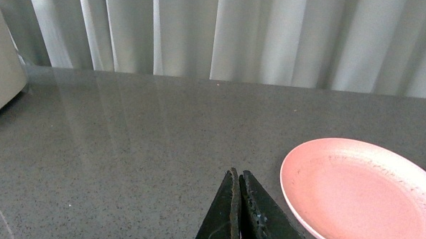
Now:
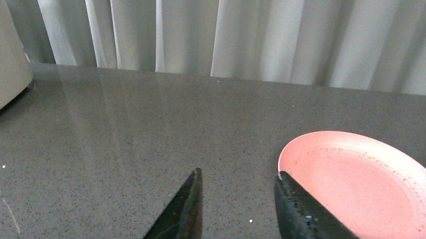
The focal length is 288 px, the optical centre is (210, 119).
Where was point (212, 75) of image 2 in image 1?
[211, 77]
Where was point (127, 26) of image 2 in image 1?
[124, 28]
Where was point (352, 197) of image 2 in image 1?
[357, 209]
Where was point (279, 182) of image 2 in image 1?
on the gripper
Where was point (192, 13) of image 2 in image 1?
[190, 15]
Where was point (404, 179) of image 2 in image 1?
[412, 189]
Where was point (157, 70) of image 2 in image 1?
[155, 73]
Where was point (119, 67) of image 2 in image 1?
[116, 69]
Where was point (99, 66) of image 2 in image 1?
[95, 69]
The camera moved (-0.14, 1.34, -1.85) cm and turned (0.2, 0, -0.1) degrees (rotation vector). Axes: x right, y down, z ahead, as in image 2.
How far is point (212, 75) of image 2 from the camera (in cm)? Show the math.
In image 1: (211, 77)
Lens distortion: small
Without the rotation = (211, 77) rotated by (-0.2, 0, 0.1) degrees = (211, 78)
Parallax in y = 78 − 75 = 3 px, too small to triangulate
Depth ≈ 76.5 cm
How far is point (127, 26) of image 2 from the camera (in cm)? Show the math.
In image 1: (124, 28)
Lens distortion: small
Without the rotation = (124, 28) rotated by (-0.2, 0, 0.1) degrees = (124, 29)
Parallax in x = 124 − 127 = -3 px, too small to triangulate
Depth ≈ 71.6 cm
